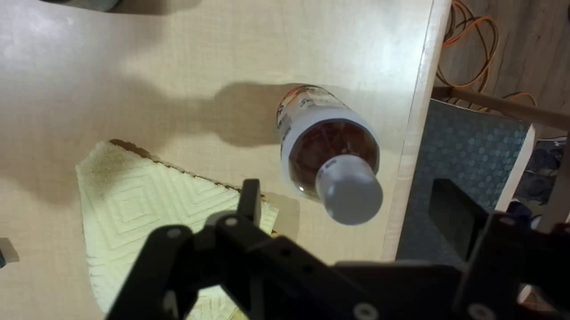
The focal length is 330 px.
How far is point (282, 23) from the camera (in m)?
0.325
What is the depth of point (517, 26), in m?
1.112
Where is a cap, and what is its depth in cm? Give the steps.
Position in the image: (347, 186)
Opposite edges: (331, 158), (366, 220)
Span in pixels = sqrt((366 - 331)^2 + (220 - 158)^2) = 71 px
True span: about 3.7 cm
Distance from the camera = focal length * true span / span in pixels = 330 * 3.7 / 71 = 17.2 cm
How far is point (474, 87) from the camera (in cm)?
117.3
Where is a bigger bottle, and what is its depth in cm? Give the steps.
Position in the image: (329, 139)
Opposite edges: (300, 191), (361, 117)
Span in pixels = sqrt((361 - 300)^2 + (191 - 117)^2) = 96 px
True span: about 6.1 cm
Distance from the camera = focal length * true span / span in pixels = 330 * 6.1 / 96 = 21.0 cm
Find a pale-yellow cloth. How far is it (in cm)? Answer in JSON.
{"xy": [141, 197], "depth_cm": 33.9}
